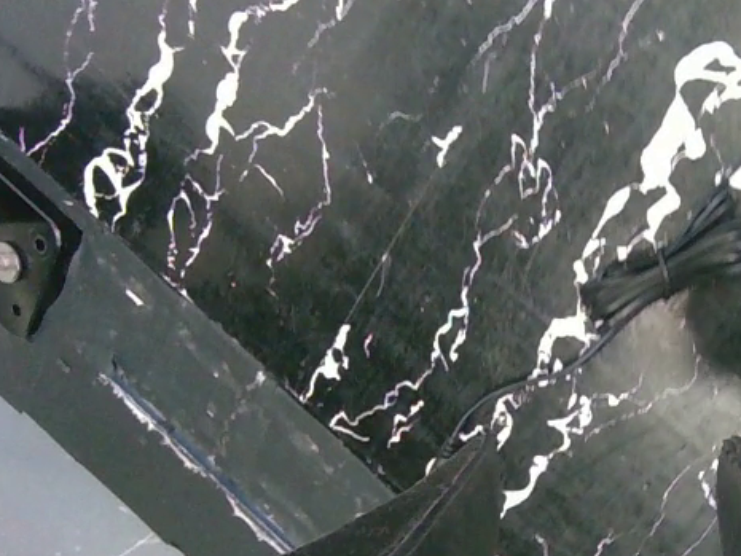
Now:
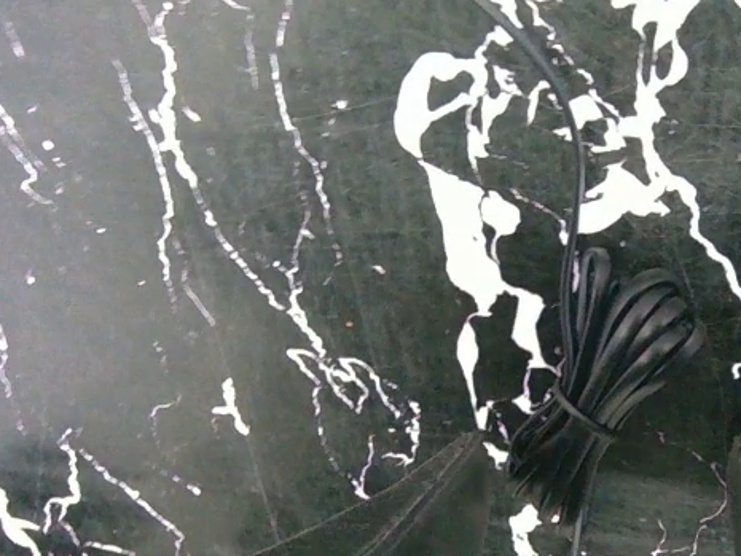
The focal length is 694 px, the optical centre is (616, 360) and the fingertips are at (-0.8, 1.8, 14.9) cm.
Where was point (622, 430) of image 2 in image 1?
[671, 299]
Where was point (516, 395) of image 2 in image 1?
[621, 245]
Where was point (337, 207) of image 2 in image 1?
[612, 82]
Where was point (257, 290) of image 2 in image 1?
[527, 91]
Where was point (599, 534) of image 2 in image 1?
[601, 362]
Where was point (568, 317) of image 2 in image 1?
[691, 217]
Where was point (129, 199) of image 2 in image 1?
out of view
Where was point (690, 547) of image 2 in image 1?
[647, 403]
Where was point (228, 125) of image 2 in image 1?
[593, 3]
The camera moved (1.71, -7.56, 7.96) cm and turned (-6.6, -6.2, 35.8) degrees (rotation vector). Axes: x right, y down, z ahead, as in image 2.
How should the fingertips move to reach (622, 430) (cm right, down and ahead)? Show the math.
In image 1: (671, 299)
Lens distortion: small
Corrected for the turn = (671, 299) rotated by (6.6, 6.2, -35.8) degrees = (672, 177)
Parallax in y = 177 - 430 = -253 px
Pixels from centre = 177 - 360 = -183 px
Depth = (focal length * move down - pixels from centre * move ahead) / parallax = (694 * (-7.56) - (-183) * 7.96) / (-253) = (-5246.64 - (-1456.68)) / (-253) = -3789.96 / (-253) = 15.0 cm
Right of the camera = (x - centre x) * depth / focal length = (622 - 616) * 15.0 / 694 = 0.1 cm
Down from the camera = (y - centre y) * depth / focal length = (430 - 360) * 15.0 / 694 = 1.5 cm
Offset = (right, down, depth) - fingertips = (0.1, 1.5, 15.0) - (-0.8, 1.8, 14.9) = (0.9, -0.3, 0.1) cm
Between the fingers? yes
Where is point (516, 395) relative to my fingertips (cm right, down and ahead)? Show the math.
In image 1: (621, 245)
Lens distortion: small
Corrected for the turn = (621, 245) rotated by (6.6, 6.2, -35.8) degrees = (598, 162)
Parallax in y = 162 - 395 = -233 px
Pixels from centre = 162 - 360 = -198 px
Depth = (focal length * move down - pixels from centre * move ahead) / parallax = (694 * (-7.56) - (-198) * 7.96) / (-233) = (-5246.64 - (-1576.08)) / (-233) = -3670.56 / (-233) = 15.8 cm
Right of the camera = (x - centre x) * depth / focal length = (516 - 616) * 15.8 / 694 = -2.3 cm
Down from the camera = (y - centre y) * depth / focal length = (395 - 360) * 15.8 / 694 = 0.8 cm
Offset = (right, down, depth) - fingertips = (-2.3, 0.8, 15.8) - (-0.8, 1.8, 14.9) = (-1.5, -1.0, 0.9) cm
Between the fingers? maybe
